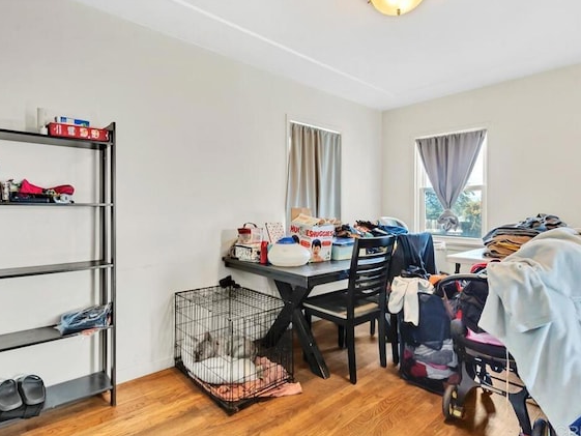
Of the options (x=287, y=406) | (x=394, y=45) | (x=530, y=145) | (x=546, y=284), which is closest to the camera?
(x=546, y=284)

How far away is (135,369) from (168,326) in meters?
0.34

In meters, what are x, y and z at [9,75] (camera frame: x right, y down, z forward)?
(-1.55, -0.79, 1.92)

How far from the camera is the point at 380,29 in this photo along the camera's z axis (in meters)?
2.49

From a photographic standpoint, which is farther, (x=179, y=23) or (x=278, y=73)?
(x=278, y=73)

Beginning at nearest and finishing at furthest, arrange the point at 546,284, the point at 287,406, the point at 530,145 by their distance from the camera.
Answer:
the point at 546,284 < the point at 287,406 < the point at 530,145

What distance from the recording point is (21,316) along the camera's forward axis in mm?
1959

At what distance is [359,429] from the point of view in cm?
189

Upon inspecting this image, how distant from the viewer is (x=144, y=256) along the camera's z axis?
242cm

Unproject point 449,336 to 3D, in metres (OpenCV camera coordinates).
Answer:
(1.02, 0.76, 2.28)

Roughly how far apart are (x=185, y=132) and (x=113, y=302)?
1302mm

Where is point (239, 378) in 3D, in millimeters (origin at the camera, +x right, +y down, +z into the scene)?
(-325, 1023, 2237)

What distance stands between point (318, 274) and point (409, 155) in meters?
2.57

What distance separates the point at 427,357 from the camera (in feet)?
7.65

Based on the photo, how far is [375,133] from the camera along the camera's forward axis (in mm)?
4396

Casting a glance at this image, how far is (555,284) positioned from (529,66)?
2627 millimetres

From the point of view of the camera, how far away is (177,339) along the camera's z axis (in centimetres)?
260

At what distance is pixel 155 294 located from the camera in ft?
8.15

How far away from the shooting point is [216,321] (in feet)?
8.85

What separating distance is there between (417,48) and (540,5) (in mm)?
785

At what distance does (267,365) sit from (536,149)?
304 centimetres

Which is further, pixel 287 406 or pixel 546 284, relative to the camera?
pixel 287 406

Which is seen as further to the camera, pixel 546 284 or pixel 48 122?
pixel 48 122
